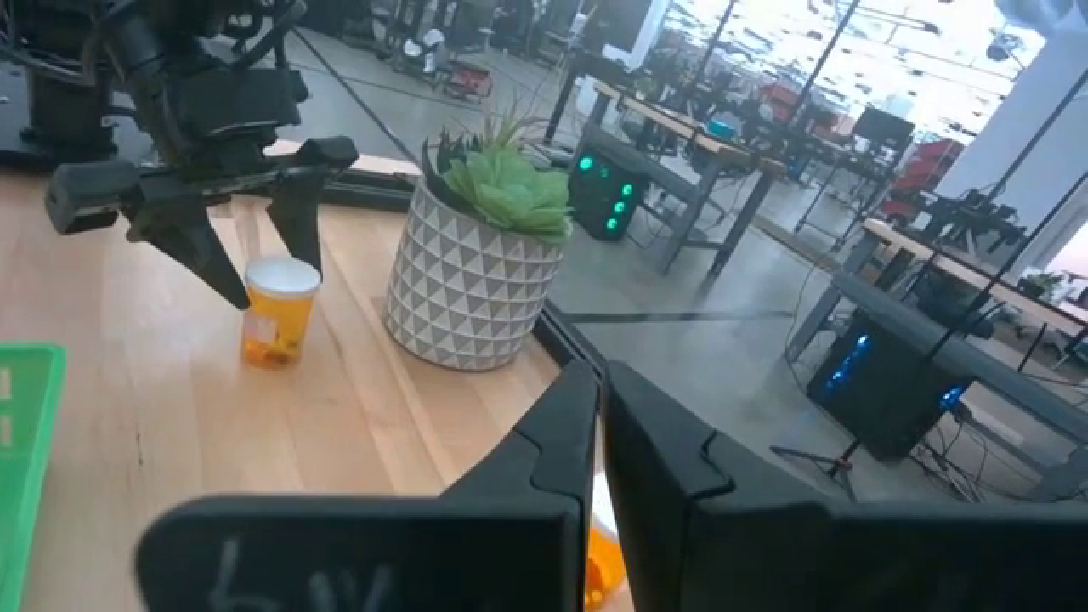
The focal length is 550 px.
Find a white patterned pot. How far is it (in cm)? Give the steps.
Pixel: (473, 271)
Edge pixels: (397, 258), (534, 322)
Apparent span = √((534 - 397)² + (322 - 258)²) = 151 px
Actual span ≈ 12.2 cm
Distance from the camera = focal length × actual span / apparent span = 550 × 12.2 / 151 = 44.4 cm
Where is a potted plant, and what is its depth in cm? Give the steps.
Pixel: (485, 237)
Edge pixels: (409, 216), (561, 254)
Apparent span = √((561 - 409)² + (254 - 216)²) = 157 px
Actual span ≈ 12.0 cm
Distance from the camera = focal length × actual span / apparent span = 550 × 12.0 / 157 = 42.0 cm
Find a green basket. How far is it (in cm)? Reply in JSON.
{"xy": [31, 362], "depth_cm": 24.9}
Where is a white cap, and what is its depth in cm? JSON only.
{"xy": [281, 274], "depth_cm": 36.1}
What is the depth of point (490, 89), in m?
4.367
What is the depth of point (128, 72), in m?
0.334
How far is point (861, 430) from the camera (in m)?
2.712
